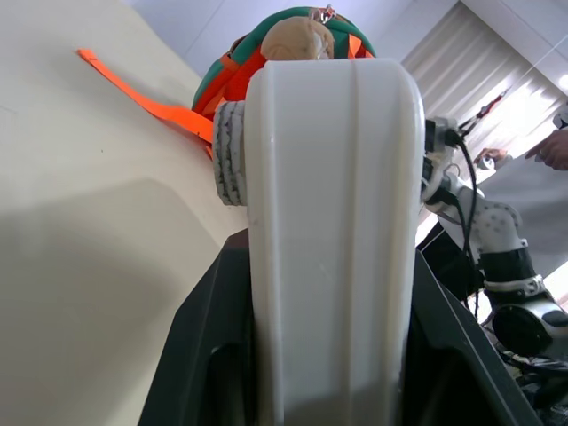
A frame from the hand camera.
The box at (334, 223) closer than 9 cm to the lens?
Yes

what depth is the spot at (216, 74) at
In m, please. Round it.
Somewhere near 0.46 m.

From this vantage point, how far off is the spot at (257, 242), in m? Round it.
The camera is 0.06 m from the spot at (257, 242).

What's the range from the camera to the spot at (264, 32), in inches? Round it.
Close to 17 in.

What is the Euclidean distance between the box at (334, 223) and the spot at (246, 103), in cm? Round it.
Just about 3 cm.

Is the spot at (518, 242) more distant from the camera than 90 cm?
No

